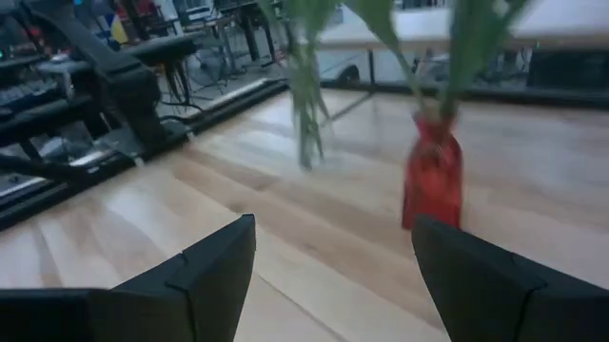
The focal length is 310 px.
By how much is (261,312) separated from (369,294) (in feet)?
0.292

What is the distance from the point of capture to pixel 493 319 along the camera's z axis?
2.67 inches

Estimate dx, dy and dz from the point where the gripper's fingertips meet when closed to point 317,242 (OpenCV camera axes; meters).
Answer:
(0.001, 0.051, 0.196)

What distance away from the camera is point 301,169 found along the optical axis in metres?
0.432

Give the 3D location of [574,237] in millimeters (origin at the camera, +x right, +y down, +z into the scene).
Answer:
(223, 55, 254)

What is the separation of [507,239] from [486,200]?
55mm

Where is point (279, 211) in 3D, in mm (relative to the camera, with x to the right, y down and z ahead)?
(-31, 46, 360)

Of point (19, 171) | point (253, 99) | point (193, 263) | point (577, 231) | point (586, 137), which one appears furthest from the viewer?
point (253, 99)

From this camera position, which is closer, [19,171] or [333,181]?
[333,181]

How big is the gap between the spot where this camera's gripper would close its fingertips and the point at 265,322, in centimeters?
17.1

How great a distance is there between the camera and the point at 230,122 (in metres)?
0.649

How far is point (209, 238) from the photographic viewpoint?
0.275ft

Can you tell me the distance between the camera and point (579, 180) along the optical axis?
31.0 centimetres

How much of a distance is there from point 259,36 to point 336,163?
16.500ft

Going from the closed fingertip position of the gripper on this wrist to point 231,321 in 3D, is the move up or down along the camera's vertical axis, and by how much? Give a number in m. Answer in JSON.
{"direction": "down", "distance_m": 0.022}

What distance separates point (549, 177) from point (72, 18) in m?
0.783

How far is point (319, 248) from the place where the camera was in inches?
11.75

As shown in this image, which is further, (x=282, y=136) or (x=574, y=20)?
(x=282, y=136)

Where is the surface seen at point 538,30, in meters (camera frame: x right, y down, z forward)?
(0.197, -0.120, 0.259)

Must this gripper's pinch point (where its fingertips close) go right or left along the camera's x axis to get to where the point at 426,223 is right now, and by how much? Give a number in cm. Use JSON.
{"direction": "right", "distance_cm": 2.8}

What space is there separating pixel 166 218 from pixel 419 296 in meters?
0.309

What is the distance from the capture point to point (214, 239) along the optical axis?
0.272 feet

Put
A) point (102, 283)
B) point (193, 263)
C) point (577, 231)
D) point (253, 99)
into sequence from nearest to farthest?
point (193, 263), point (577, 231), point (102, 283), point (253, 99)

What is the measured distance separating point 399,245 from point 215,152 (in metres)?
0.364

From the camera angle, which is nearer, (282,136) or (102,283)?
(102,283)

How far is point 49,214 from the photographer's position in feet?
1.507

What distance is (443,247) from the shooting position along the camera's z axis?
0.282 ft
